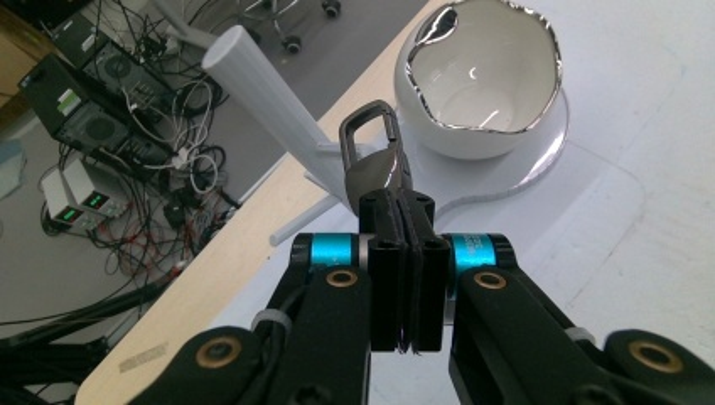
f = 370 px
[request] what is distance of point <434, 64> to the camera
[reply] Roughly 31.3 cm.
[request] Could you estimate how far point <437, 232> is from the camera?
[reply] 34.0 cm, roughly.
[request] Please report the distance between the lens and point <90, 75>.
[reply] Depth: 128.0 cm.
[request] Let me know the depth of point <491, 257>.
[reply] That's 8.4 cm.
